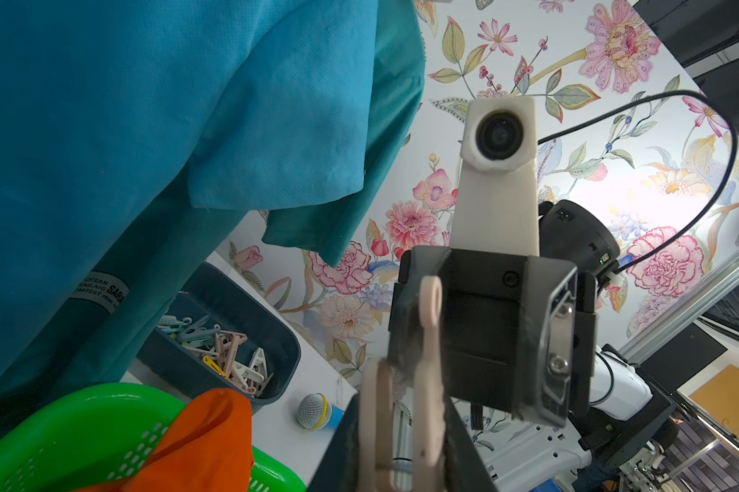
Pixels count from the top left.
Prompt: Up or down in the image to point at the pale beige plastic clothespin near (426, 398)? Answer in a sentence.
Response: From the wrist cam's viewpoint, getting the tool on the pale beige plastic clothespin near (426, 398) means going up.

